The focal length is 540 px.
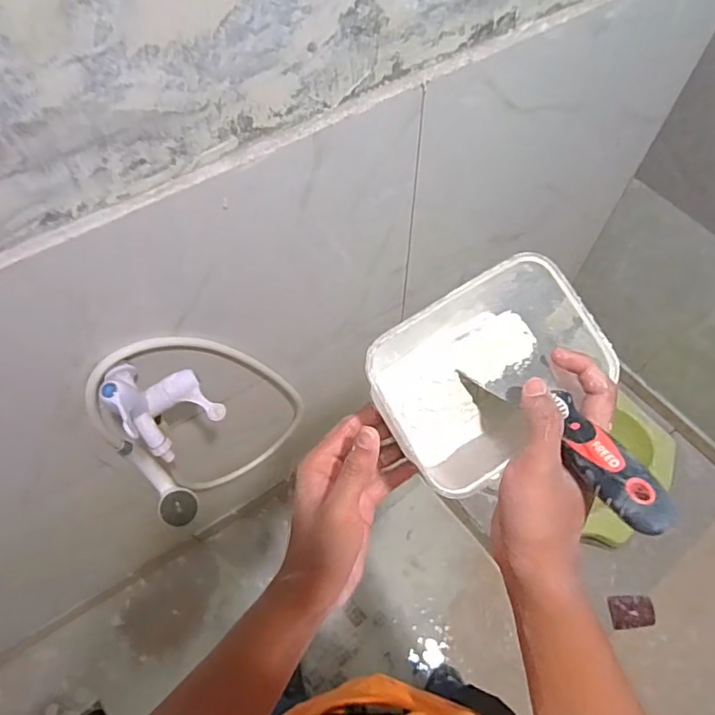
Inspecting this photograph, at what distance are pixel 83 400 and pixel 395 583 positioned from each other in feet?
3.085

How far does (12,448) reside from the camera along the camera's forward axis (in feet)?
2.375

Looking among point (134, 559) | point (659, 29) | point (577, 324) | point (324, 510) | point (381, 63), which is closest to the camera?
point (324, 510)

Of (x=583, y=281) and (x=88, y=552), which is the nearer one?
(x=88, y=552)

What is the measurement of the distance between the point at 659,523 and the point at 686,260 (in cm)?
106.6

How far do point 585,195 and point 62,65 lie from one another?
0.967 meters

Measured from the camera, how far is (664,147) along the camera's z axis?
1046 millimetres

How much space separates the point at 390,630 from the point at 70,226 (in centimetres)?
118.4

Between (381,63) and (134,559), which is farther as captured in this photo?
(134,559)

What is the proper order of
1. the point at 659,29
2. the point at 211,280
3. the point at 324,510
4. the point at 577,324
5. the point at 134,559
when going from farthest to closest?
the point at 134,559 > the point at 659,29 > the point at 211,280 > the point at 577,324 > the point at 324,510

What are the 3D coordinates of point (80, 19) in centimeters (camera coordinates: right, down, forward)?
(-20.8, -25.4, 40.1)

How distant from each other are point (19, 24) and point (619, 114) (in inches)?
35.20

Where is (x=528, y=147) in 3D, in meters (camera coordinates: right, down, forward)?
(0.274, -0.337, 0.860)

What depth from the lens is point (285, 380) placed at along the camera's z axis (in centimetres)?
94.2

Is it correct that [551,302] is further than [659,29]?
No

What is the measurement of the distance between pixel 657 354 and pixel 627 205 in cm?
39.9

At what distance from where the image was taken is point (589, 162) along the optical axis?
99.4 cm

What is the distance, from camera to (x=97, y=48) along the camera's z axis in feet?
1.386

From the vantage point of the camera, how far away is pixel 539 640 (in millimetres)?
344

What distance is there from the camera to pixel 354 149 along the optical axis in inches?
25.43

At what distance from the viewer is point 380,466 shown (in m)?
0.425

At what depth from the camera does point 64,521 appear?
1006 mm

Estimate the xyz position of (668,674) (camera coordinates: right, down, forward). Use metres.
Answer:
(0.714, 0.728, 1.232)
